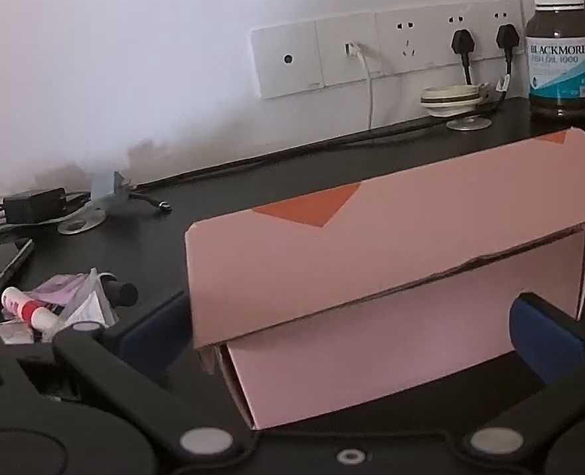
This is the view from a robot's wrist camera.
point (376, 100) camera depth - 25.3 in
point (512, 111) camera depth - 24.0 in
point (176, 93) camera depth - 22.8 in
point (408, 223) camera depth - 6.1 in
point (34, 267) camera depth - 16.2 in
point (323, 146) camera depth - 23.4 in
